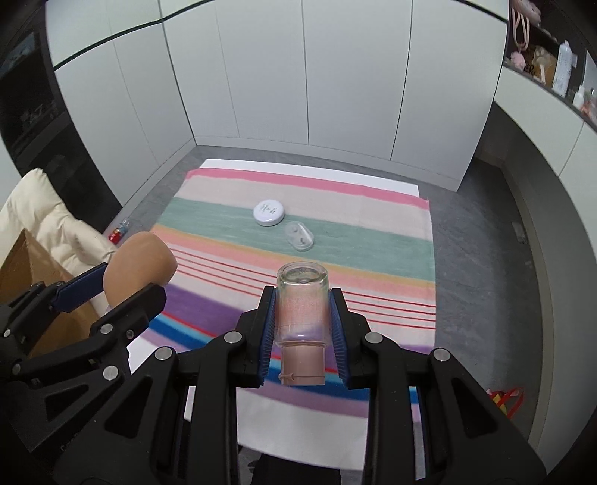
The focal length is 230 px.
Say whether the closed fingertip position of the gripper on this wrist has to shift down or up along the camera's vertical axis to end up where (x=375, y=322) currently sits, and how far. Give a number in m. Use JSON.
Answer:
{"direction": "down", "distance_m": 0.089}

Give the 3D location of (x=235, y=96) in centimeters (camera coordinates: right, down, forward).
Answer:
(-37.4, -81.5, 113.5)

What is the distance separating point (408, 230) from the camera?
398 millimetres

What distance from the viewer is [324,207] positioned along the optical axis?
439 millimetres

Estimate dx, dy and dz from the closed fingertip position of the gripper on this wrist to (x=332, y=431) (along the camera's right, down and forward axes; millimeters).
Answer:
(41, 214, 83)

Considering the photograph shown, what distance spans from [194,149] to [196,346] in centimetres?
158.4

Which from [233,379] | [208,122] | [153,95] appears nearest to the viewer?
[233,379]

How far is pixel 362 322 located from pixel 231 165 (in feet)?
1.769

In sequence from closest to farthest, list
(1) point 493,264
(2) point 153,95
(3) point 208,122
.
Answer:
(1) point 493,264 < (2) point 153,95 < (3) point 208,122

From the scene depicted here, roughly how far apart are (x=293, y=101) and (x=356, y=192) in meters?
0.879

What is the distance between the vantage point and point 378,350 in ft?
0.228

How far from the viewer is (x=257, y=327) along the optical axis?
87mm

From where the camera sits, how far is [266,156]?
1.354 m

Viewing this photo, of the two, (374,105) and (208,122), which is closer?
(374,105)

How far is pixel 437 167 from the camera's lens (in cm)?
105.7

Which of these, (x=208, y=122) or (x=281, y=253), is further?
(x=208, y=122)

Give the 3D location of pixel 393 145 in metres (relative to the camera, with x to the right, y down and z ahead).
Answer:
(0.492, -0.474, 1.073)

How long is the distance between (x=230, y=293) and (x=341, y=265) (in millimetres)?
183

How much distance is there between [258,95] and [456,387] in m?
1.358

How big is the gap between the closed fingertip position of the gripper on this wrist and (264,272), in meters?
0.241

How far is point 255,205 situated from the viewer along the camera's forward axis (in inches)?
17.86

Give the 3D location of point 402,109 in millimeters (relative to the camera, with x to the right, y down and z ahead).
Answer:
(490, -601, 896)

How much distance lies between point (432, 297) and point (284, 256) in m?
0.253

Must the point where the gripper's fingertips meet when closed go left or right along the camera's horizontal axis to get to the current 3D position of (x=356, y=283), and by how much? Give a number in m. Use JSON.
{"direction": "right", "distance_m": 0.086}

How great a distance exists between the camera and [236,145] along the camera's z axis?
56.57 inches

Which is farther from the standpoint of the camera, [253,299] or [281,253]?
[281,253]

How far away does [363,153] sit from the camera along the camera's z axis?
1182 mm
